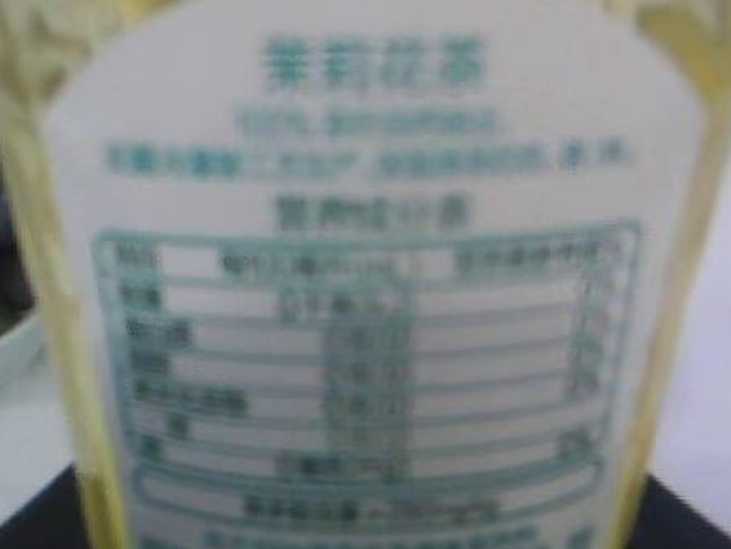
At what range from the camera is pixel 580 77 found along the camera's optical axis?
0.167 feet

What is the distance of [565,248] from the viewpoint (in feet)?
0.184

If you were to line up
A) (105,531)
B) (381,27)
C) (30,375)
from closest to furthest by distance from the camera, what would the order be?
1. (381,27)
2. (105,531)
3. (30,375)

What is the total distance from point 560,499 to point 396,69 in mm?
39

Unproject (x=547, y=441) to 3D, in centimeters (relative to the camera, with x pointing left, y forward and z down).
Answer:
(-1.4, 6.4, 1.3)

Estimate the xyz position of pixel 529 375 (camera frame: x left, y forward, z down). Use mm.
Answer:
(-12, 60, 7)

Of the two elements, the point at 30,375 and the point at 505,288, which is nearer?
the point at 505,288

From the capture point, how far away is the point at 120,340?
0.058 m

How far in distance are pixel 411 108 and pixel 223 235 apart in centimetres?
1.4

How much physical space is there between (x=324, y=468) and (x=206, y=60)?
0.031 meters

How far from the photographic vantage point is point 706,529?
85 mm

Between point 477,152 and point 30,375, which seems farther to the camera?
point 30,375

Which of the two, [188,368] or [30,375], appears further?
[30,375]

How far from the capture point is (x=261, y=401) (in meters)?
0.058

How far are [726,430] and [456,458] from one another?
0.157 m

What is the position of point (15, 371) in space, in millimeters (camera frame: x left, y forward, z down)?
(83, 193, 23)

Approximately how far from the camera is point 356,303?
5.4cm

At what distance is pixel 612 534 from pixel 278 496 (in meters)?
0.038

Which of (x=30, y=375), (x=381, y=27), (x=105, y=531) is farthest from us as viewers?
(x=30, y=375)

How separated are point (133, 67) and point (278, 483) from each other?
0.032 metres

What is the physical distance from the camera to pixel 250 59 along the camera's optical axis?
0.156 ft

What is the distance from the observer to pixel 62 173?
2.06 inches

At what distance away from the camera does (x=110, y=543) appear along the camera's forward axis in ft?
0.256
